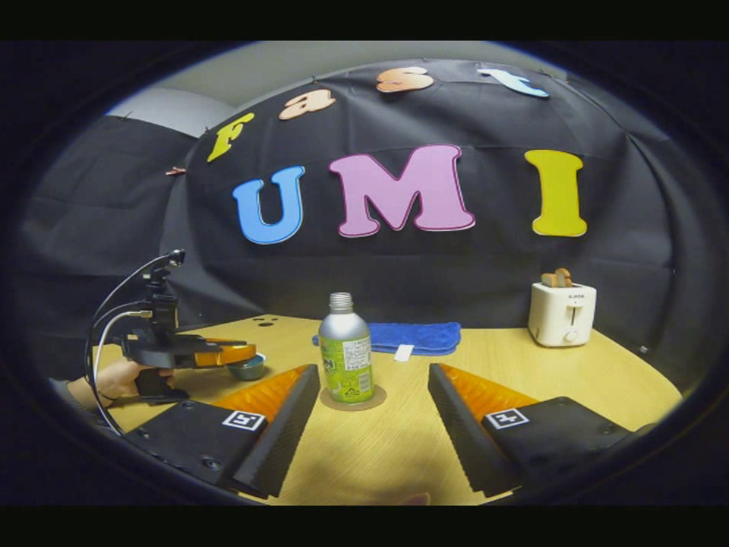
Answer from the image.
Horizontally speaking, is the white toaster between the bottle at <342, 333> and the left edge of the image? no
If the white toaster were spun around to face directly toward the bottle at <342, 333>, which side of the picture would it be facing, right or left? left
